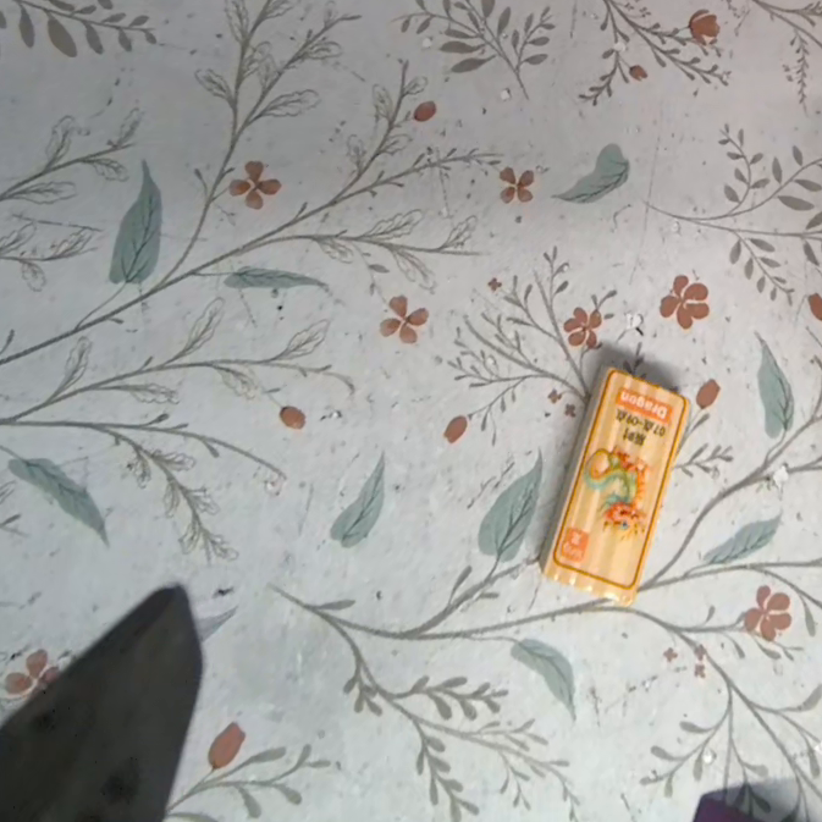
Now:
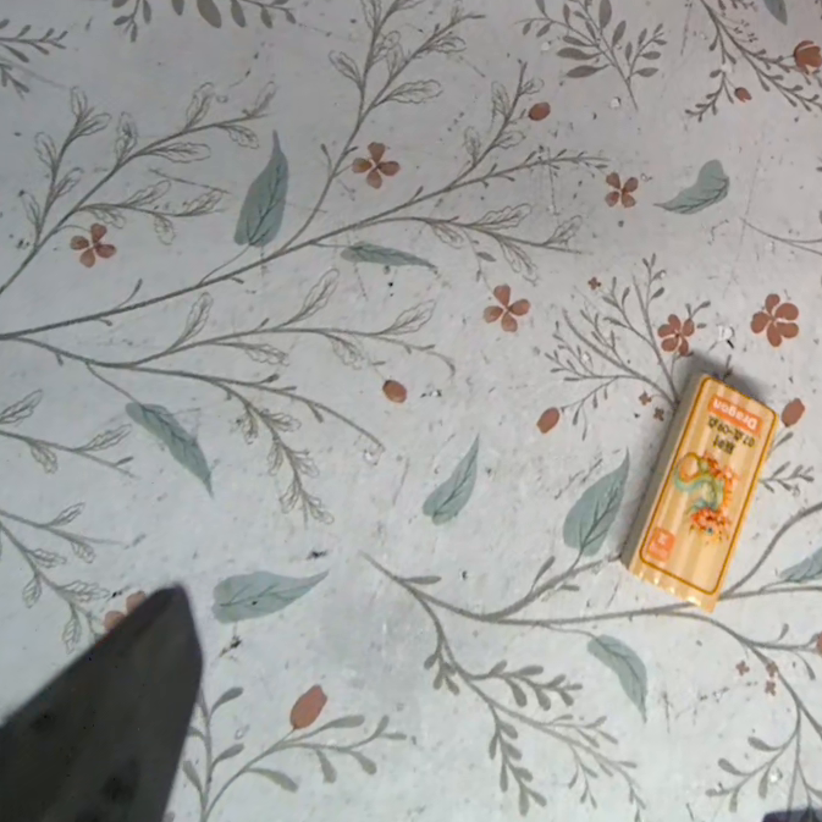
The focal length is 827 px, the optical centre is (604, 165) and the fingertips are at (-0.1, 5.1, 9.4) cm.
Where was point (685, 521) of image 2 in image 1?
[598, 519]
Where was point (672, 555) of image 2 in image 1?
[587, 554]
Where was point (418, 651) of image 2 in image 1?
[336, 677]
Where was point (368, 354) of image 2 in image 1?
[261, 382]
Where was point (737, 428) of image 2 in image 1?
[646, 418]
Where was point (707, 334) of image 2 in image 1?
[615, 323]
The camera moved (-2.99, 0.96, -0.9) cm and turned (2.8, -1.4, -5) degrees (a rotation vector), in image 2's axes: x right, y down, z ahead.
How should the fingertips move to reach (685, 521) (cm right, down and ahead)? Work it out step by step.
Same point in image 1: (598, 519)
Lens distortion: small
Corrected for the turn = (598, 519) rotated by (-2.8, 1.4, 5) degrees = (585, 567)
Disparity in x = 585 - 685 = -100 px
Pixels from centre = 585 - 604 = -19 px
Depth = (focal length * move right - pixels from centre * move ahead) / disparity = (827 * (-2.99) - (-19) * (-0.9)) / (-100) = (-2472.73 - 17.1) / (-100) = -2489.83 / (-100) = 24.9 cm
Right of the camera ~ 2.4 cm
Down from the camera ~ 10.0 cm
From the fingertips = (right, down, depth) - fingertips = (2.4, 10.0, 24.9) - (-0.1, 5.1, 9.4) = (2.5, 4.9, 15.5) cm
Would closing now pinch that exact spot? no
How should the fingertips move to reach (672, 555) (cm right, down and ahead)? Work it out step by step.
Same point in image 1: (587, 554)
Lens distortion: small
Corrected for the turn = (587, 554) rotated by (-2.8, 1.4, 5) degrees = (571, 602)
Disparity in x = 571 - 672 = -101 px
Pixels from centre = 571 - 604 = -33 px
Depth = (focal length * move right - pixels from centre * move ahead) / disparity = (827 * (-2.99) - (-33) * (-0.9)) / (-101) = (-2472.73 - 29.7) / (-101) = -2502.43 / (-101) = 24.8 cm
Right of the camera ~ 2.0 cm
Down from the camera ~ 10.9 cm
From the fingertips = (right, down, depth) - fingertips = (2.0, 10.9, 24.8) - (-0.1, 5.1, 9.4) = (2.1, 5.8, 15.4) cm
Would closing now pinch that exact spot? no
